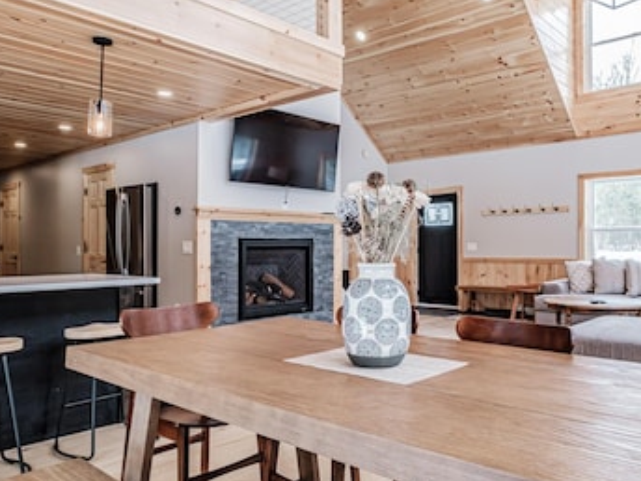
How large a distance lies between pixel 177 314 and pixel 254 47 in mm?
1927

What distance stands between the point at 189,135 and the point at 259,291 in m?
1.81

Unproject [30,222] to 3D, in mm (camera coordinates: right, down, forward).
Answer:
(-4241, -274, 9088)

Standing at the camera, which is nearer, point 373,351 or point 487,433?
point 487,433

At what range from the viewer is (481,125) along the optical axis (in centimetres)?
773

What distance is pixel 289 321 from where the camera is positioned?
244 cm

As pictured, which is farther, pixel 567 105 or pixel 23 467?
pixel 567 105

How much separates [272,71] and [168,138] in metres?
2.72

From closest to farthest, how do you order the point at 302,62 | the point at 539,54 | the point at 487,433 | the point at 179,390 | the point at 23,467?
the point at 487,433 < the point at 179,390 < the point at 23,467 < the point at 302,62 < the point at 539,54

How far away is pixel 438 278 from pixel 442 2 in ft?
14.4

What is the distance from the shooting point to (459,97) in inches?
291

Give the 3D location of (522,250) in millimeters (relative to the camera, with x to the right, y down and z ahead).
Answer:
(2972, 149, 7794)

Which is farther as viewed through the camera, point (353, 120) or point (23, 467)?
point (353, 120)

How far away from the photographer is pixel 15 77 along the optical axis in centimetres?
442

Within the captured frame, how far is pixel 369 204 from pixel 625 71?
6530 millimetres

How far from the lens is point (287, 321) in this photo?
8.00ft

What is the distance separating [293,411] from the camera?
1.17m

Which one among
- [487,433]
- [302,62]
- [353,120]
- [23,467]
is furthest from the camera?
[353,120]

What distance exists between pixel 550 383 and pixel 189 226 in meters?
4.97

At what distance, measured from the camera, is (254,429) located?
4.16ft

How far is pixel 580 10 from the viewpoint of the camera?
22.4 feet

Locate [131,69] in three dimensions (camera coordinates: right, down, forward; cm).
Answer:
(-129, -120, 414)

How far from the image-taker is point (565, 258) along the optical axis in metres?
7.30
